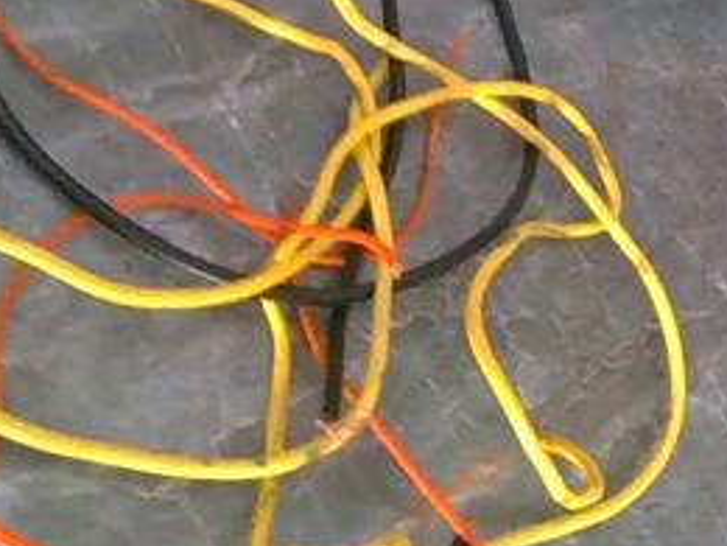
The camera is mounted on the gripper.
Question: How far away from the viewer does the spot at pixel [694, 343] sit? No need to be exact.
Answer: 24 centimetres

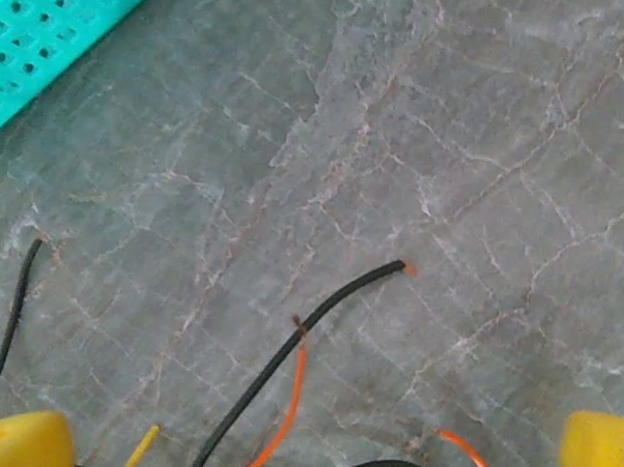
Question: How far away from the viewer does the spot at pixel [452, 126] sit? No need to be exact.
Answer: 18 centimetres

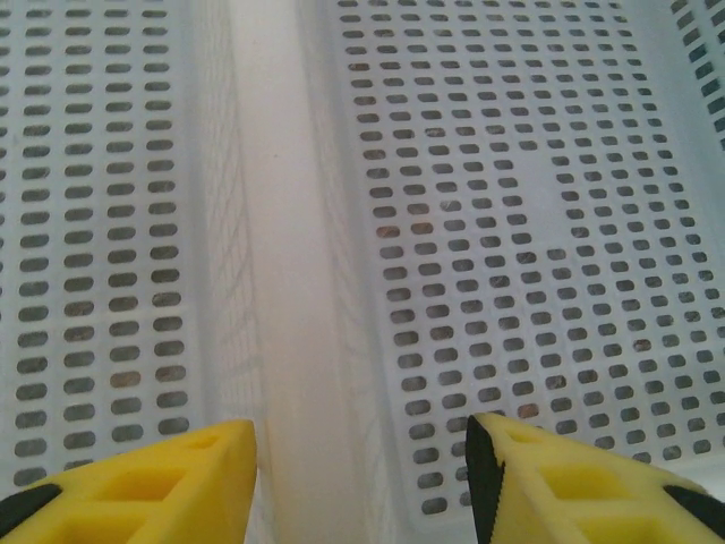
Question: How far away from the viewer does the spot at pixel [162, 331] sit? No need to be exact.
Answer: 18 centimetres

